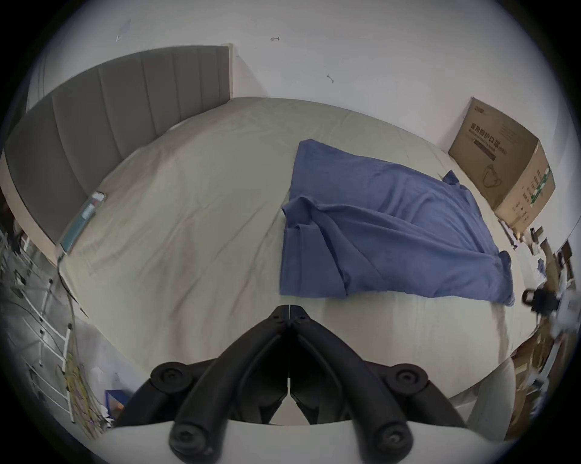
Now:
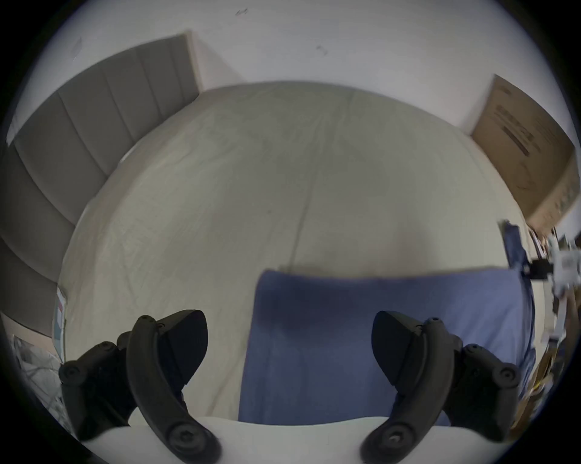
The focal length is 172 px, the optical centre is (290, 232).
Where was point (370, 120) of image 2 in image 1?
[355, 128]
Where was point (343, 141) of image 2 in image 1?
[334, 134]
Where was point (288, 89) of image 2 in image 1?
[301, 106]
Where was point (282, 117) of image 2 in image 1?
[298, 120]
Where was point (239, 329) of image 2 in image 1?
[278, 183]
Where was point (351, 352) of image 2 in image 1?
[337, 198]
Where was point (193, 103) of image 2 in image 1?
[226, 104]
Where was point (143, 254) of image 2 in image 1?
[213, 160]
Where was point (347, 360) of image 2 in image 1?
[336, 201]
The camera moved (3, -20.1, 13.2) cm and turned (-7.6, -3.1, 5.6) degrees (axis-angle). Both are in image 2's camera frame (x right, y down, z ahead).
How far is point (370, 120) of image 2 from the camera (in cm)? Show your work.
In image 1: (355, 128)
Lens distortion: too large to triangulate
Depth: about 33.1 cm
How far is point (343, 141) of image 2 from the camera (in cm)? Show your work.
In image 1: (334, 134)
Lens distortion: too large to triangulate
Depth: about 27.1 cm
